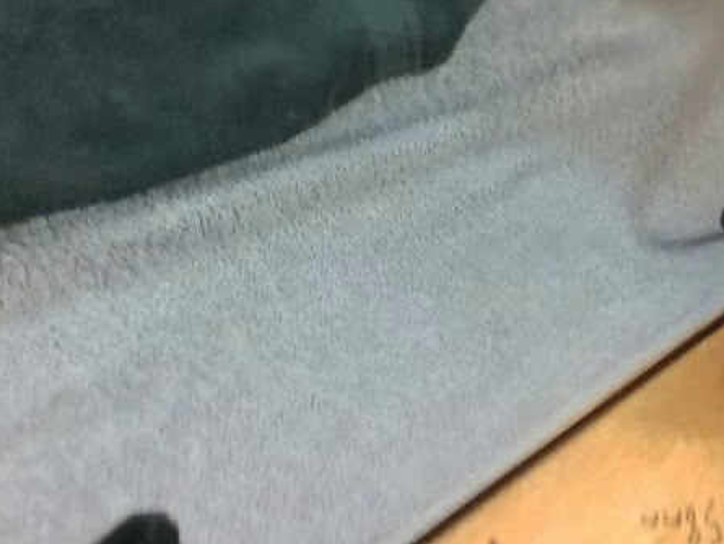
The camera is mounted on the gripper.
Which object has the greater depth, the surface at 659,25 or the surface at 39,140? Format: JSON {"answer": "surface at 659,25"}
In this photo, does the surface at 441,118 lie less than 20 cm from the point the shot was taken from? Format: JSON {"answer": false}
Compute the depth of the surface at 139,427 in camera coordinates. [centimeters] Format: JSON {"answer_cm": 34.2}
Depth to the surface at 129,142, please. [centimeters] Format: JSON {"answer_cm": 36.4}
